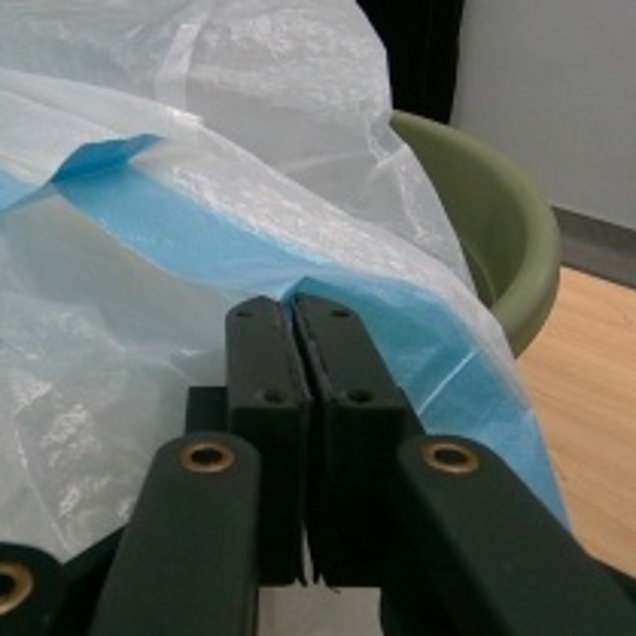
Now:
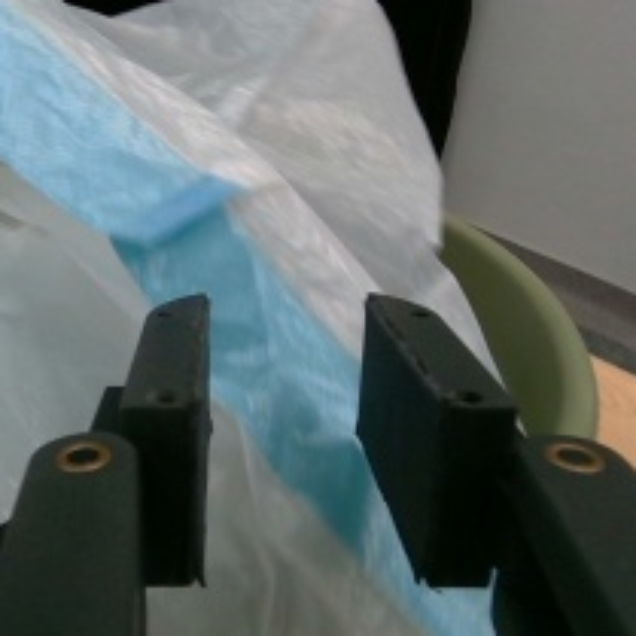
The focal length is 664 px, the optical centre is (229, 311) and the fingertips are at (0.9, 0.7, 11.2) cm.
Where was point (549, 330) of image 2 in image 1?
[516, 198]
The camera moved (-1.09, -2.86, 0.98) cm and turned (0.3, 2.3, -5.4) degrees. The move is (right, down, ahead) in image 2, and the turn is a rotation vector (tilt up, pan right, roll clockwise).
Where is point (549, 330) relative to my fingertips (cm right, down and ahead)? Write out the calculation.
Same point in image 1: (516, 198)
Lens distortion: small
Without the rotation = (516, 198) rotated by (-0.3, -2.3, 5.4) degrees = (494, 229)
Shift in y = 229 - 330 = -101 px
Pixels from centre = 229 - 311 = -82 px
Depth = (focal length · move down - pixels from centre · move ahead) / shift = (664 · (-2.86) - (-82) · 0.98) / (-101) = (-1899.04 - (-80.36)) / (-101) = -1818.68 / (-101) = 18.0 cm
Right of the camera = (x - centre x) · depth / focal length = (549 - 229) · 18.0 / 664 = 8.7 cm
Down from the camera = (y - centre y) · depth / focal length = (330 - 311) · 18.0 / 664 = 0.5 cm
Offset = (right, down, depth) - fingertips = (8.7, 0.5, 18.0) - (0.9, 0.7, 11.2) = (7.8, -0.2, 6.8) cm
Is that point where the fingertips would close? no
